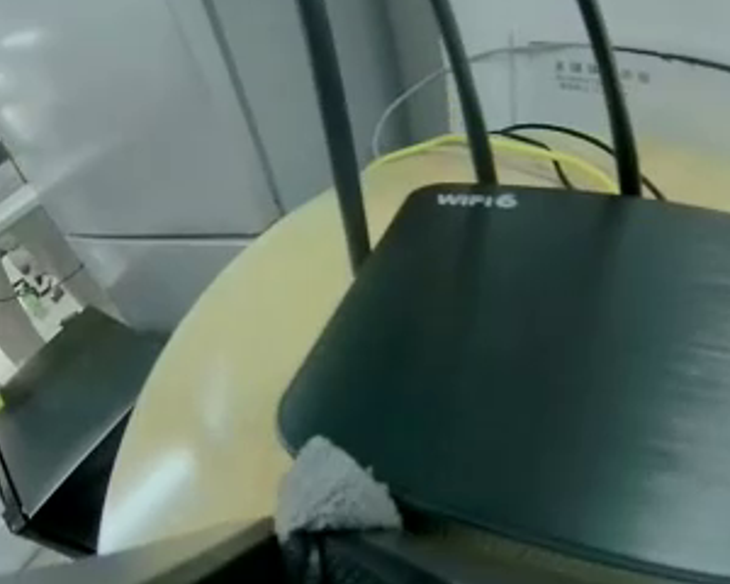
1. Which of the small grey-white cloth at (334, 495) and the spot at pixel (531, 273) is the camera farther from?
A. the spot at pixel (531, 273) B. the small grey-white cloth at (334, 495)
A
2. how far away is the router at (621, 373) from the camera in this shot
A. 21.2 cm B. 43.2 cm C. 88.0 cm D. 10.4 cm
D
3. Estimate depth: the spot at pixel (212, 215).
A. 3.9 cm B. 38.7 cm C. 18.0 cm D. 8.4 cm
B
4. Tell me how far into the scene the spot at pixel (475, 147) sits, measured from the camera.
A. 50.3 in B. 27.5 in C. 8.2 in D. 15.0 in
C
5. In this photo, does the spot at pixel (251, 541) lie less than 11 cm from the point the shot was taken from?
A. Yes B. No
A
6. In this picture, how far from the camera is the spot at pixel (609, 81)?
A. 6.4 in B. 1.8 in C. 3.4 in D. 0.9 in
A
